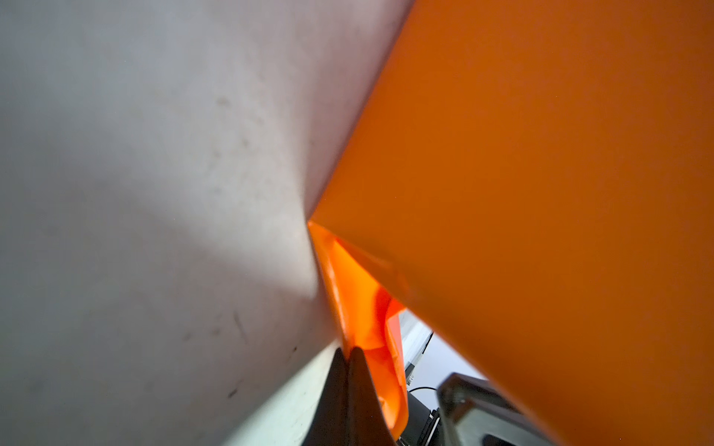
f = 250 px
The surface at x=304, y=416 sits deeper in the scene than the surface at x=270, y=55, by 8 cm.
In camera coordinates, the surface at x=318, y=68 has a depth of 4 cm.
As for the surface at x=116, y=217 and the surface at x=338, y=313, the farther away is the surface at x=338, y=313.
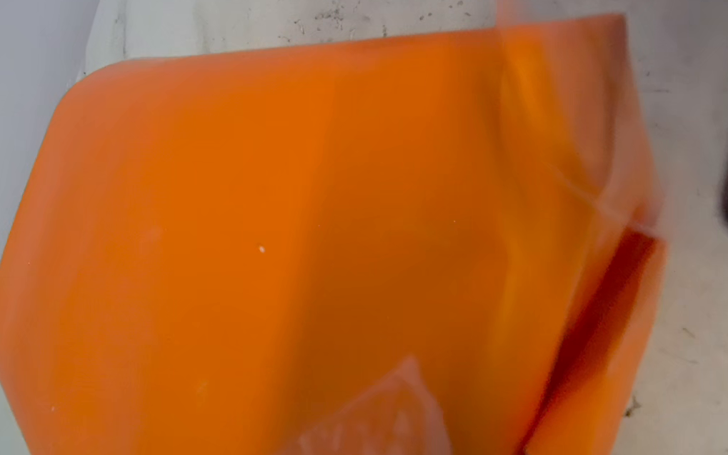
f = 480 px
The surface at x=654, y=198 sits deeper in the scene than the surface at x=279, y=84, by 2 cm.
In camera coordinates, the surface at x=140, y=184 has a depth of 14 cm.
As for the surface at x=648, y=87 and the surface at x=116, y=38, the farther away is the surface at x=116, y=38.
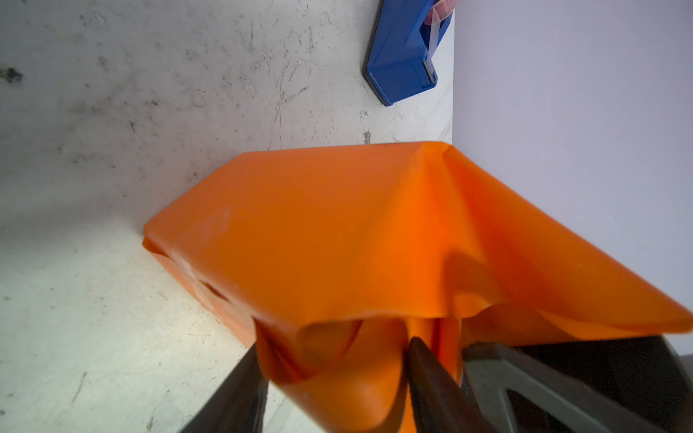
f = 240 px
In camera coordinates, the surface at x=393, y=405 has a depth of 8 cm.
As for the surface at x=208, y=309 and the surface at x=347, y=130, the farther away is the surface at x=347, y=130.
